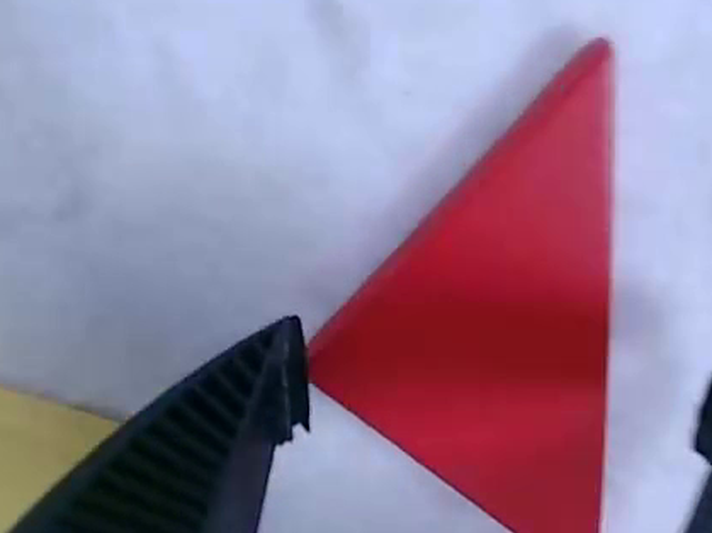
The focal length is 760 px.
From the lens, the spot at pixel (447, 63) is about 11.4 centimetres away.
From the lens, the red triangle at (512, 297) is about 11.4 centimetres away.
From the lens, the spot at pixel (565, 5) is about 11.0 centimetres away.
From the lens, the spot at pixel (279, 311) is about 13.1 centimetres away.
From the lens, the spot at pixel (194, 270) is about 12.9 centimetres away.
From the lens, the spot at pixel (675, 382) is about 12.9 centimetres away.
